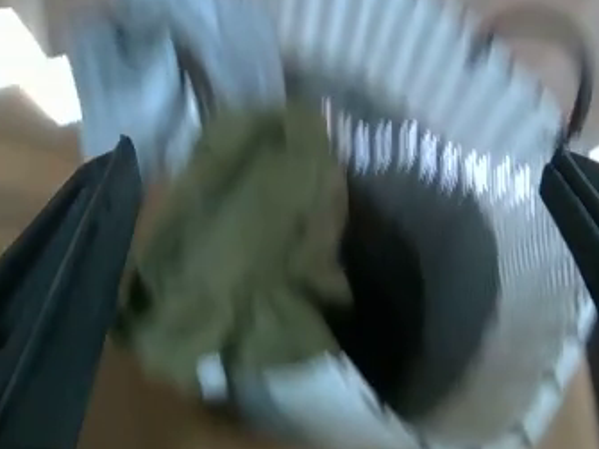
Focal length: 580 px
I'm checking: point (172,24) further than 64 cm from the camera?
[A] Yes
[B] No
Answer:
[B] No
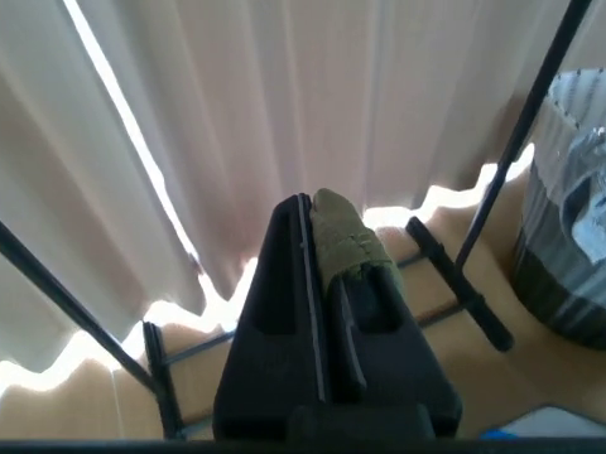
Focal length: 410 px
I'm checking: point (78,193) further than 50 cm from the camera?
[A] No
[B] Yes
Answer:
[B] Yes
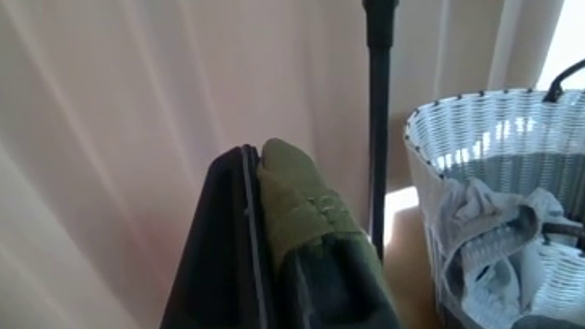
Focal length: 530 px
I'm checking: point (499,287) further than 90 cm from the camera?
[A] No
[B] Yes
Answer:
[A] No
